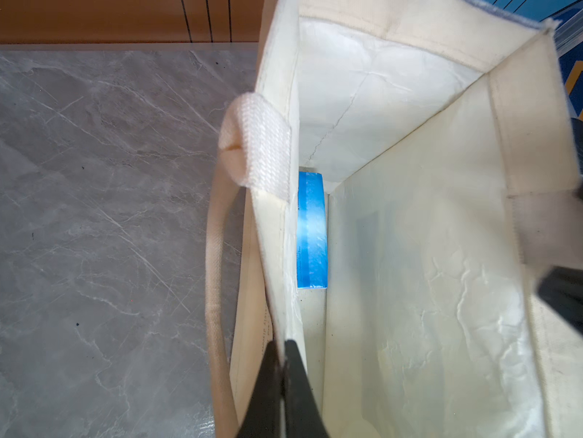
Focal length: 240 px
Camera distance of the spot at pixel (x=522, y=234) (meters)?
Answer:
0.153m.
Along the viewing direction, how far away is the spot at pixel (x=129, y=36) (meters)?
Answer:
0.408m.
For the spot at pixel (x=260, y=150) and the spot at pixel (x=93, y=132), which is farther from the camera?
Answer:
The spot at pixel (x=93, y=132).
